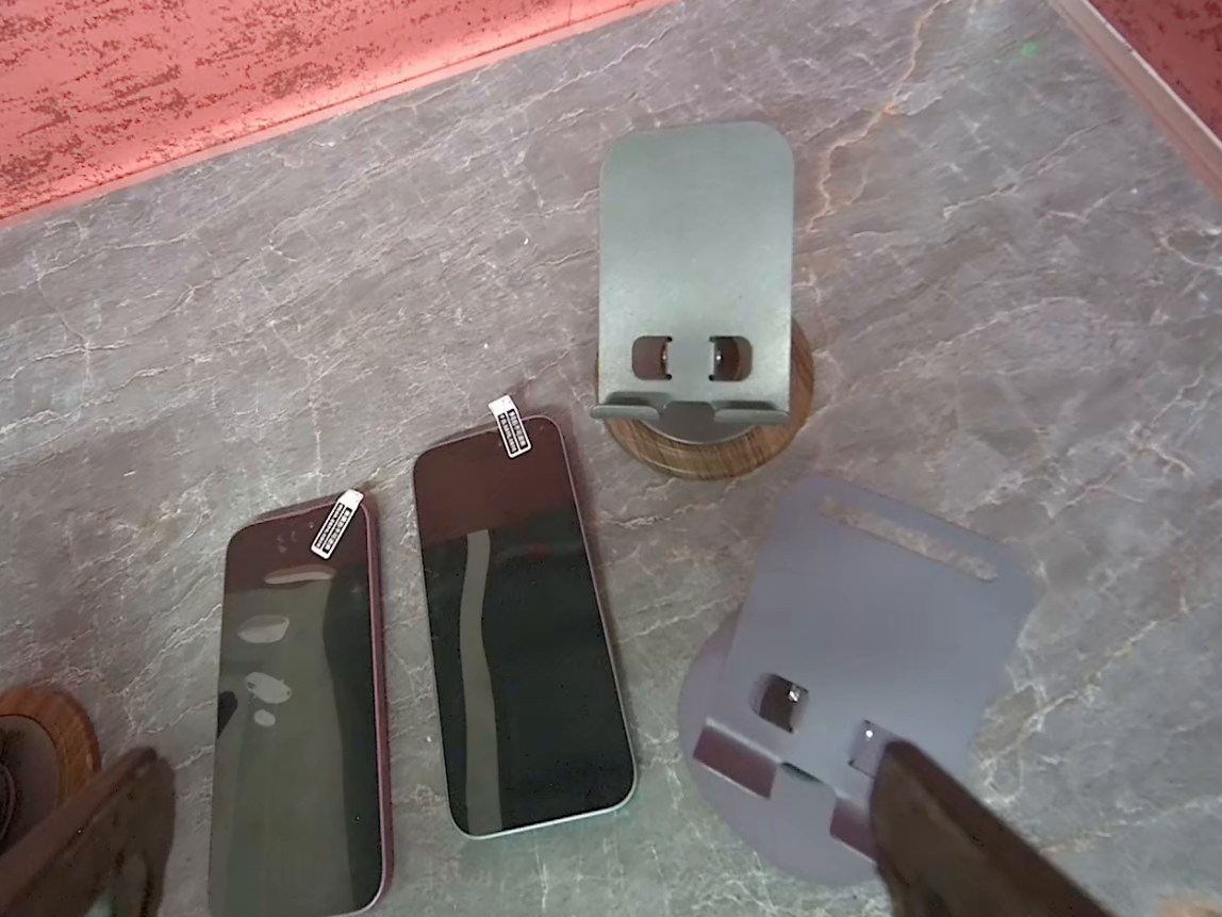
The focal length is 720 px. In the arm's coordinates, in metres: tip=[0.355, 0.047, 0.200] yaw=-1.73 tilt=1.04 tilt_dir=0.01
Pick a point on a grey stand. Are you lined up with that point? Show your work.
Grey stand: at (863, 650)
Spot straight below the gripper: (648, 829)
Gap right in the picture ~ 0.067 m
Gap up in the picture ~ 0.035 m
Picture right, in the arm's axes = (cos(yaw), sin(yaw)) = (cos(-1.73), sin(-1.73)) = (-0.159, -0.987)
Picture up, in the arm's axes = (-sin(yaw), cos(yaw)) = (0.987, -0.159)
Move = gap right * picture right + gap up * picture up = 0.067 * (-0.159, -0.987) + 0.035 * (0.987, -0.159) = (0.024, -0.072) m
Goal = tip + move = (0.355, 0.047) + (0.024, -0.072) = (0.379, -0.025) m
Distance to move = sqrt(0.024**2 + (-0.072)**2) = 0.076 m
Lined up (within 0.02 m)? 0.076 >= 0.02, so no
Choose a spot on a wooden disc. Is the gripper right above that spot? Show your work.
Wooden disc: at (743, 455)
Spot straight below the gripper: (648, 829)
Gap right in the picture ~ 0.053 m
Gap up in the picture ~ 0.124 m
Picture right, in the arm's axes = (cos(yaw), sin(yaw)) = (cos(-1.73), sin(-1.73)) = (-0.159, -0.987)
Picture up, in the arm's axes = (-sin(yaw), cos(yaw)) = (0.987, -0.159)
Move = gap right * picture right + gap up * picture up = 0.053 * (-0.159, -0.987) + 0.124 * (0.987, -0.159) = (0.114, -0.072) m
Goal = tip + move = (0.355, 0.047) + (0.114, -0.072) = (0.469, -0.025) m
Distance to move = sqrt(0.114**2 + (-0.072)**2) = 0.135 m
Lined up (within 0.02 m)? 0.135 >= 0.02, so no
